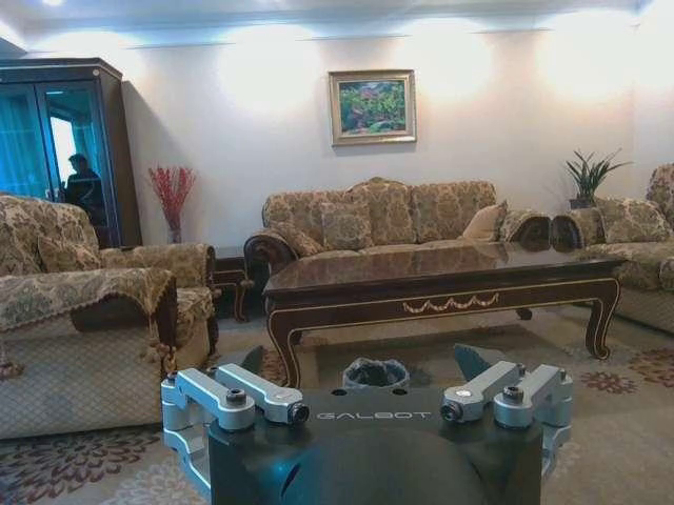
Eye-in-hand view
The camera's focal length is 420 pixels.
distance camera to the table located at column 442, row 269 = 1.95 m
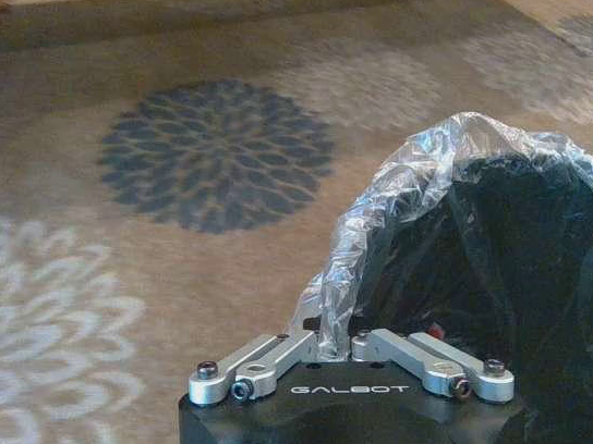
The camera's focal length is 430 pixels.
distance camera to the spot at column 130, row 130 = 0.73 m
